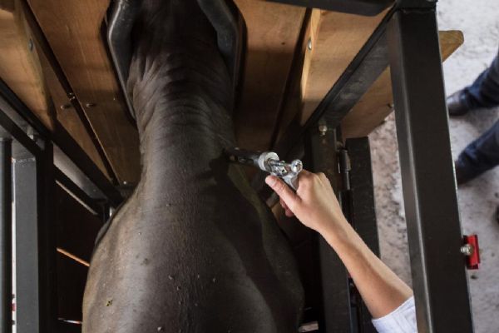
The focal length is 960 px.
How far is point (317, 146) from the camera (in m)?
3.696
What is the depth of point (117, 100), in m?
3.719
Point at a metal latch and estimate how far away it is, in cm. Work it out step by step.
Position in the image: (471, 251)
Opposite edges: (469, 236), (473, 269)
Apparent span = sqrt((473 - 469)^2 + (269 - 236)^2) = 33 px
True span: about 9.0 cm
Distance = focal length * true span / apparent span = 960 * 9.0 / 33 = 261.8 cm
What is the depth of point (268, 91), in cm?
380.0
